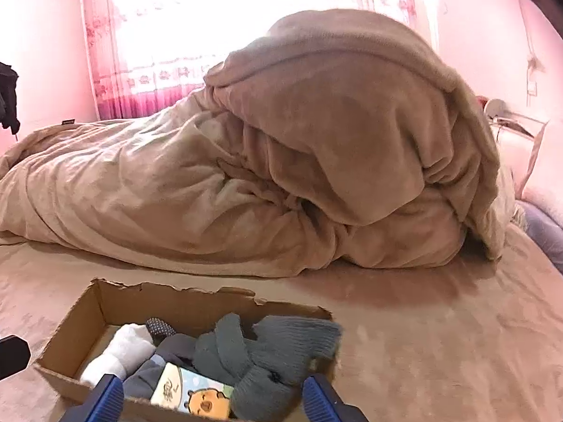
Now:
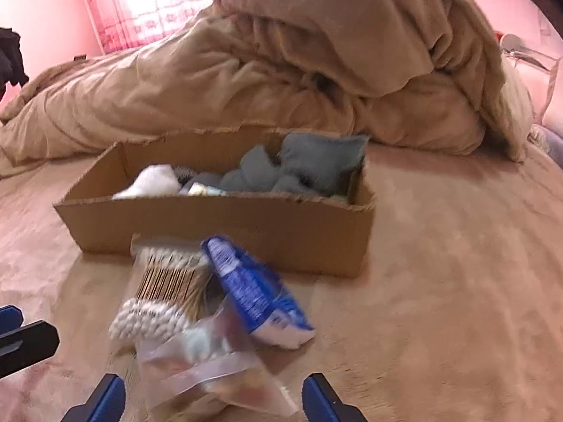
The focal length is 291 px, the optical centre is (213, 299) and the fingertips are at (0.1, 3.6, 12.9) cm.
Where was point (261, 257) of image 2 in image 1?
out of view
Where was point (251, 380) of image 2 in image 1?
out of view
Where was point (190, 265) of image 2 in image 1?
out of view
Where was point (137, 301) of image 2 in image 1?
out of view
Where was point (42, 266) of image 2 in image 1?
[21, 400]
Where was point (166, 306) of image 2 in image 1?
out of view
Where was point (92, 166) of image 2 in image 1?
[68, 311]
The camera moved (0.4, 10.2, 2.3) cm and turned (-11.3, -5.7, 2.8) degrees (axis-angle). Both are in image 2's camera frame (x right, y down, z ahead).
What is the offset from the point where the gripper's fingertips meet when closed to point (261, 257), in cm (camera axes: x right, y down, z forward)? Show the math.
Same point in image 1: out of view, so can't triangulate
Depth: about 20.5 cm
Right of the camera: about 3.5 cm
Down from the camera: about -3.1 cm
From the fingertips = (right, down, depth) - fingertips = (3.5, -3.1, 20.5) - (0.1, 3.6, 12.9) = (3.4, -6.7, 7.6) cm
Is that point where the fingertips would close? no
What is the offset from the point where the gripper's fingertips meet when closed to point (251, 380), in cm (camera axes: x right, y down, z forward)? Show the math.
Same point in image 1: out of view, so can't triangulate
Depth: about 14.7 cm
Right of the camera = (x - centre x) * depth / focal length = (251 - 213) * 14.7 / 291 = 1.9 cm
Down from the camera = (y - centre y) * depth / focal length = (380 - 299) * 14.7 / 291 = 4.1 cm
From the fingertips = (right, down, depth) - fingertips = (1.9, 4.1, 14.7) - (0.1, 3.6, 12.9) = (1.8, 0.5, 1.8) cm
Is that point where the fingertips would close? no
